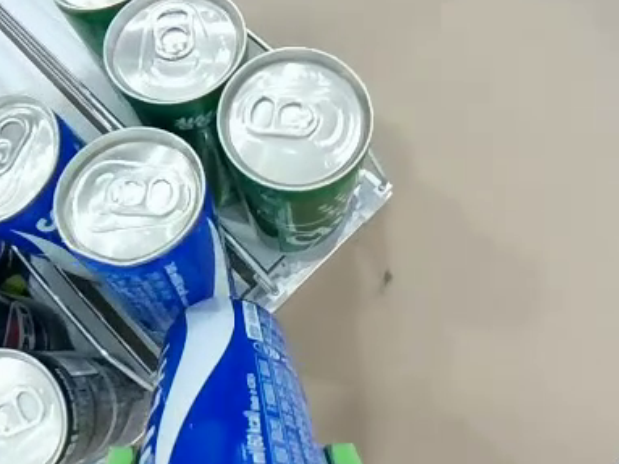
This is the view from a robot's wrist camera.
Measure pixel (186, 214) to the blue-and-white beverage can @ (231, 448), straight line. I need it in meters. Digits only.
0.083
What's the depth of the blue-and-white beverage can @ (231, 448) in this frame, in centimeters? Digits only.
11.1
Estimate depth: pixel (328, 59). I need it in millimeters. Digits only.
198
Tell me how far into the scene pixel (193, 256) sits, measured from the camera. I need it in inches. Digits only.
7.1
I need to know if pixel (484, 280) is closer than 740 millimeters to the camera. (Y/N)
Y
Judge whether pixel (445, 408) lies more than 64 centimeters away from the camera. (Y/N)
N
